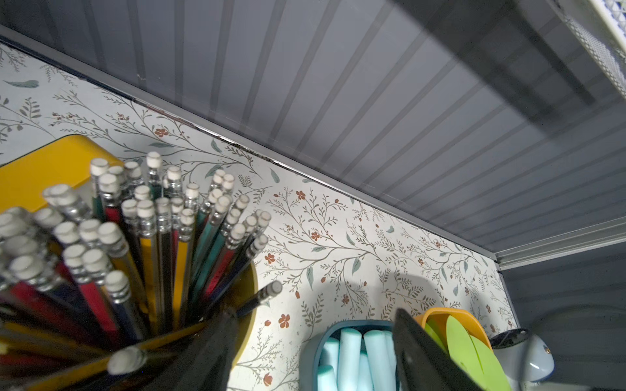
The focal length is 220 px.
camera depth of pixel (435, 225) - 23.6 inches.
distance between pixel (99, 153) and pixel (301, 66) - 10.0 inches.
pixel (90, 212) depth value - 4.0 inches.
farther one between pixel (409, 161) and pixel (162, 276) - Pixel (409, 161).
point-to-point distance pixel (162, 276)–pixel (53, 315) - 1.8 inches.
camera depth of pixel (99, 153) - 7.6 inches.
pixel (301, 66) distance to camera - 12.5 inches.
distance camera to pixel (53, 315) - 4.0 inches.
